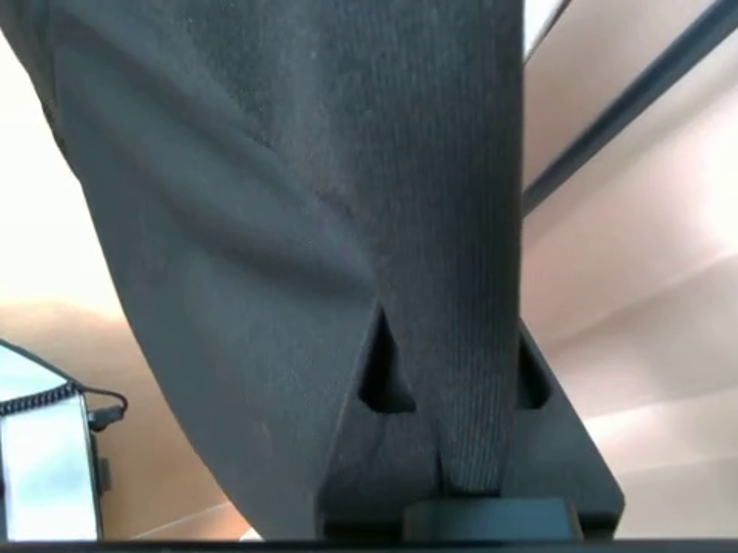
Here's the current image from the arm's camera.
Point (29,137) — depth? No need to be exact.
46 inches
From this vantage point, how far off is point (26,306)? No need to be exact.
41 inches
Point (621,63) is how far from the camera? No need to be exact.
21 inches
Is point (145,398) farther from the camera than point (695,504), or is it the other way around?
point (145,398)
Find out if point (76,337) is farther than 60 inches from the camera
no
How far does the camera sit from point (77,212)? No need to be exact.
45 inches
